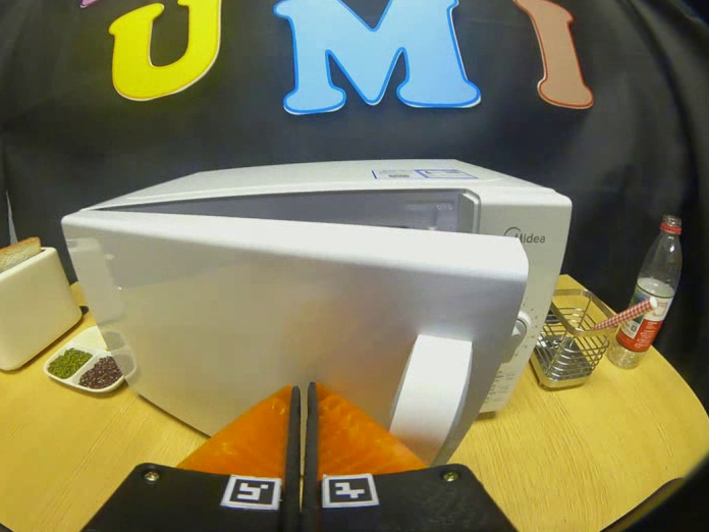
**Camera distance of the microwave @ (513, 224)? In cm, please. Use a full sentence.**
Relative to the camera, the microwave @ (513, 224) sits at a depth of 17.9 cm.

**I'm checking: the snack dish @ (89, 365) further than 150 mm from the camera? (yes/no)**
Yes

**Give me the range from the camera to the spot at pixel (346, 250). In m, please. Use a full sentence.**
From the viewpoint of this photo, the spot at pixel (346, 250) is 0.115 m away.

